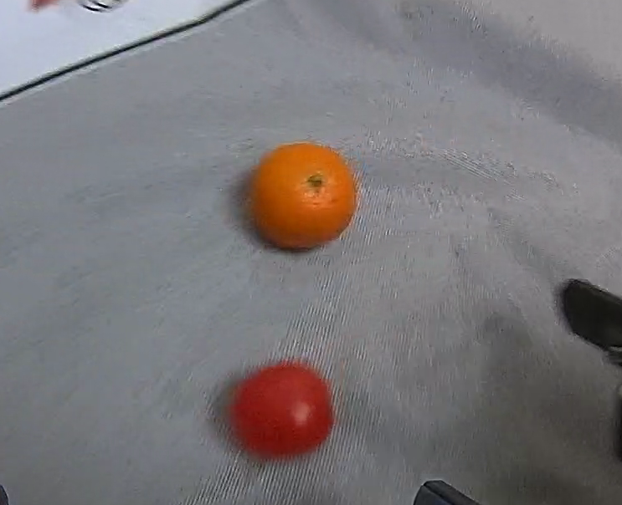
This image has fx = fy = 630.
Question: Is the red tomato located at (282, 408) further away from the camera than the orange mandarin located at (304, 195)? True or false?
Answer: false

